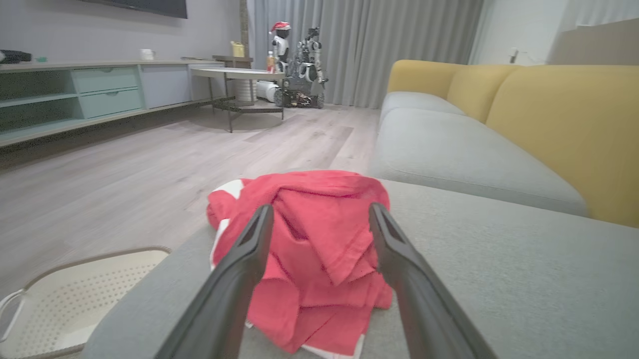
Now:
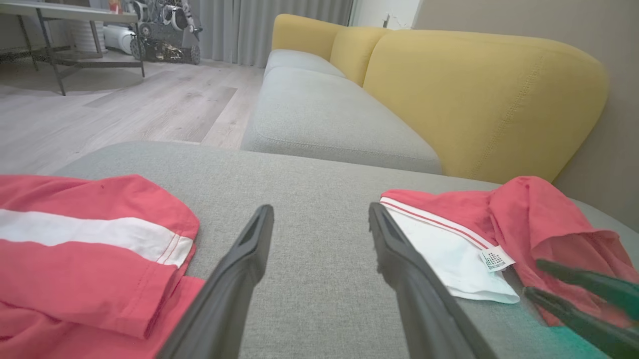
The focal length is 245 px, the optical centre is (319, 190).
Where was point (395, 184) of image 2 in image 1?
[533, 219]
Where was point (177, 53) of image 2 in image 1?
[307, 100]
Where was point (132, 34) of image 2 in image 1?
[276, 86]
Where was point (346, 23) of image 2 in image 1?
[465, 61]
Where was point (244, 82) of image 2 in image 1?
[360, 122]
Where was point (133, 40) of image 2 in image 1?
[276, 91]
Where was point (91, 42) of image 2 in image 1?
[248, 94]
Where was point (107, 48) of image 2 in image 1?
[257, 97]
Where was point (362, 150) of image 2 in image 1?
[491, 186]
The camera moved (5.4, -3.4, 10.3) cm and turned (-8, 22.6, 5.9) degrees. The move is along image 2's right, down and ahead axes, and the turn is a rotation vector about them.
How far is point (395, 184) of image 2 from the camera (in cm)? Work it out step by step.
In image 1: (533, 219)
Lens distortion: too large to triangulate
Depth by eye ≈ 40.2 cm
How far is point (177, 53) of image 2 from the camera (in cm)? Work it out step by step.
In image 1: (307, 100)
Lens distortion: small
With the camera's turn undone = (307, 100) rotated by (8, -22.6, -5.9) degrees = (184, 52)
Disparity in x = 184 − 177 = 7 px, too small to triangulate
Depth by eye ≈ 260.1 cm
